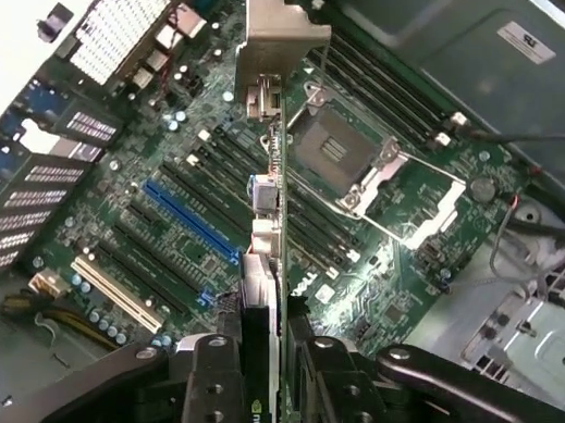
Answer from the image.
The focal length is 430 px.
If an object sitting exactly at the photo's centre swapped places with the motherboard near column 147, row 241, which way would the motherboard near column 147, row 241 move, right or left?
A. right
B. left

A.

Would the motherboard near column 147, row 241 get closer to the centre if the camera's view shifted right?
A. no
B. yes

A.

